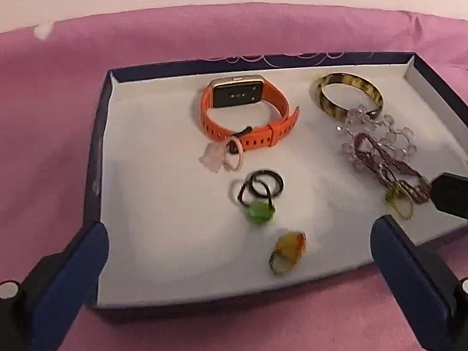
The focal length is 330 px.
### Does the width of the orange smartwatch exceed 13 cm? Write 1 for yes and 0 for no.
0

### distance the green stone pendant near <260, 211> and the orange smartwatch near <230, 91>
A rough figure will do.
10 cm

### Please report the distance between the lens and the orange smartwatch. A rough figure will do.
25 cm

